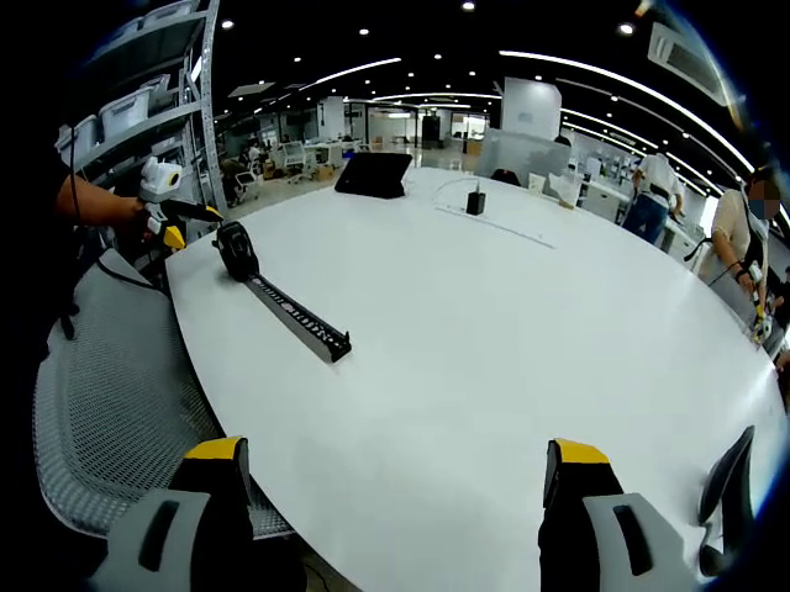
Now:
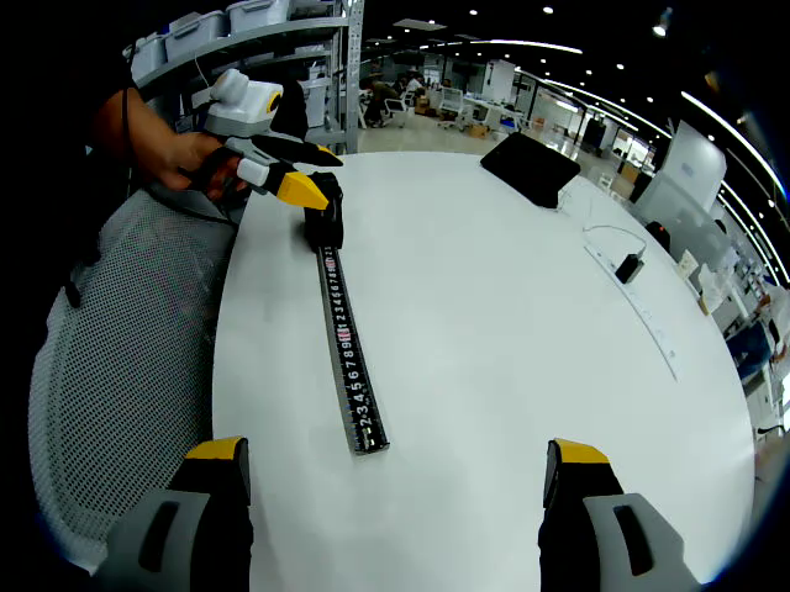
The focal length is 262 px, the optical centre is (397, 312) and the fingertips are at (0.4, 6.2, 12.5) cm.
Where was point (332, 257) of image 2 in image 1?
[257, 277]
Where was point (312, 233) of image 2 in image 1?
[235, 269]
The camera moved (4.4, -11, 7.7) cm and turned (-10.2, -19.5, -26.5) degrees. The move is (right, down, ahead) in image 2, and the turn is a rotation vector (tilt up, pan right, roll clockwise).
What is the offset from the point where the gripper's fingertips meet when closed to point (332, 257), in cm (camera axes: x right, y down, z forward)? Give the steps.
In image 1: (257, 277)
Lens distortion: too large to triangulate
Depth by eye ~ 29.0 cm
Right of the camera ~ -7.5 cm
Down from the camera ~ -6.4 cm
Offset = (right, down, depth) - fingertips = (-7.5, -6.4, 29.0) - (0.4, 6.2, 12.5) = (-7.9, -12.6, 16.5) cm
Between the fingers? no
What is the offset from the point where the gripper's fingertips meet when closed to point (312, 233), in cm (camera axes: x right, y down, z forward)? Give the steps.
In image 1: (235, 269)
Lens distortion: too large to triangulate
Depth by eye ~ 29.8 cm
Right of the camera ~ -10.4 cm
Down from the camera ~ -9.7 cm
Offset = (right, down, depth) - fingertips = (-10.4, -9.7, 29.8) - (0.4, 6.2, 12.5) = (-10.8, -15.9, 17.3) cm
Between the fingers? no
